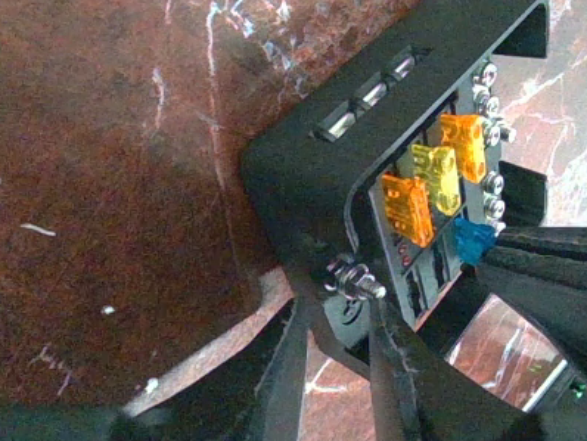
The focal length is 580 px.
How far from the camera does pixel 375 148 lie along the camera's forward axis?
0.379 feet

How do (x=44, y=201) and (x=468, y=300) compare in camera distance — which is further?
(x=468, y=300)

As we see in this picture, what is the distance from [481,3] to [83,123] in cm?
10.3

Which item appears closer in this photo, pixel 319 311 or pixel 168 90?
pixel 168 90

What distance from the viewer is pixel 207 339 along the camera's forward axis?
14.2 cm

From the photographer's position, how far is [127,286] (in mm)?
121

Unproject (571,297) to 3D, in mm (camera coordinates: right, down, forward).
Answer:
(67, 19, 134)

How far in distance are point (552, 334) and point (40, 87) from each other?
5.37 inches

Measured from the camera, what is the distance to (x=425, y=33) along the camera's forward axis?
0.144 m

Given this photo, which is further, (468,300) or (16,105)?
(468,300)

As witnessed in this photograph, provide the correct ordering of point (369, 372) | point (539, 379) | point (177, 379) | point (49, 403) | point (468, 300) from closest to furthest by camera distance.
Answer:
point (49, 403)
point (177, 379)
point (369, 372)
point (468, 300)
point (539, 379)

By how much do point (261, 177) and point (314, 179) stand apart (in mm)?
15

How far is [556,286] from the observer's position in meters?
0.137

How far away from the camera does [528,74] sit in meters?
0.225

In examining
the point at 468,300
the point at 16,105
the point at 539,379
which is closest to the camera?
the point at 16,105

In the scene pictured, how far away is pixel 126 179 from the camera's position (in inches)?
4.44

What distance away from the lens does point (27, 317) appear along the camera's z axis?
10.7 centimetres

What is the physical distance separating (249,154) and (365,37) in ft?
0.155

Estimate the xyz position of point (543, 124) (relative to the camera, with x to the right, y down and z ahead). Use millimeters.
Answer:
(112, -43, 252)

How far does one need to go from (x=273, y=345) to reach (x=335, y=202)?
29 millimetres

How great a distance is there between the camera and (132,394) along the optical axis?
13.0 cm

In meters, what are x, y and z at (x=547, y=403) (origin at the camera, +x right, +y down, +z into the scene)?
(0.187, 0.134, 0.405)

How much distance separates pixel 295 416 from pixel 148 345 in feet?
0.121
